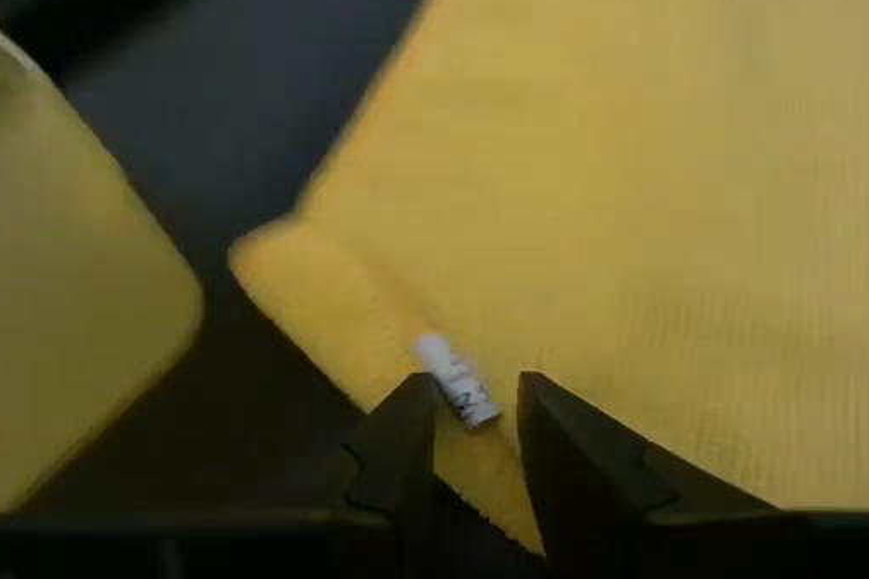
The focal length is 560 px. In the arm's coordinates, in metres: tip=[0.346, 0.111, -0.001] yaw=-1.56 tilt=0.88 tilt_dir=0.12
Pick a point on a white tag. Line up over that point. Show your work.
White tag: pixel (457, 382)
Where the gripper would land: (480, 410)
Gap right in the image ≈ -0.005 m
Gap up in the image ≈ 0.006 m
Image right, in the arm's axes = (cos(yaw), sin(yaw)) = (cos(-1.56), sin(-1.56)) = (0.011, -1.000)
Image up, in the arm's axes = (-sin(yaw), cos(yaw)) = (1.000, 0.011)
Move = gap right * image right + gap up * image up = -0.005 * (0.011, -1.000) + 0.006 * (1.000, 0.011) = (0.006, 0.005) m
Target = tip + move = (0.346, 0.111) + (0.006, 0.005) = (0.352, 0.116) m
Distance to move = sqrt(0.006^2 + 0.005^2) = 0.008 m
Lined up to begin with (within 0.02 m)? 0.008 < 0.02, so yes
